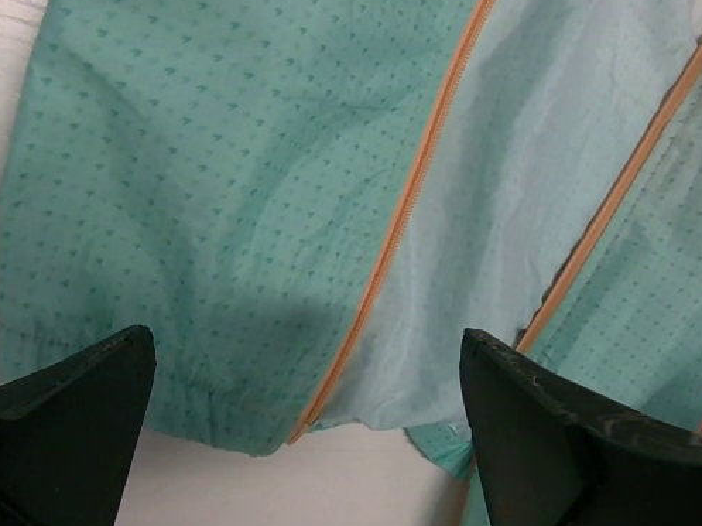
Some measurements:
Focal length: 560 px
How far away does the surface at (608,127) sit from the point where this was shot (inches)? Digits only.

10.7

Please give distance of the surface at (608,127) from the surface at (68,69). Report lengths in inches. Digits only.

9.3

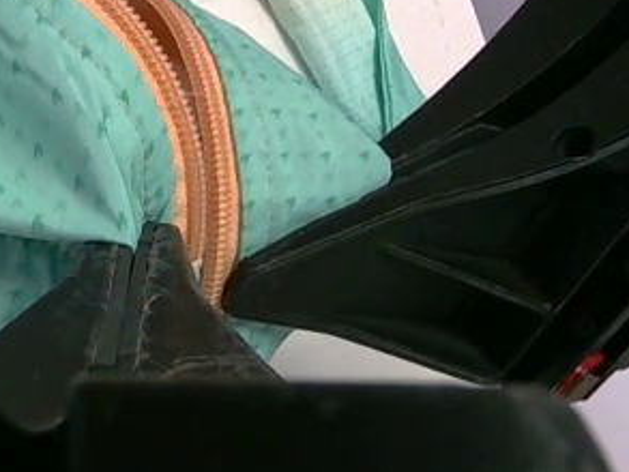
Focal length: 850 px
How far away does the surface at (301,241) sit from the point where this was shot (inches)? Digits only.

6.9

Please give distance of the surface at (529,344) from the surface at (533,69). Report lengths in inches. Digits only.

2.5

